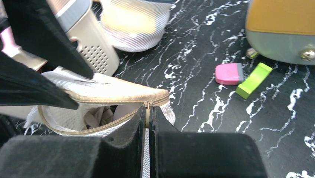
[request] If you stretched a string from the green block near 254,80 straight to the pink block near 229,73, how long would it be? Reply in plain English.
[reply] 0.052 meters
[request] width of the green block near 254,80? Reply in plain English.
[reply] 0.026 meters, roughly.
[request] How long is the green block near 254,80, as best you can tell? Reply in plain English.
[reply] Roughly 0.080 meters at its longest.
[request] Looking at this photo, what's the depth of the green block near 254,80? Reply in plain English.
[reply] Approximately 0.324 meters.
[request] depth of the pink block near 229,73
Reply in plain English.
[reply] It's 0.329 meters away.
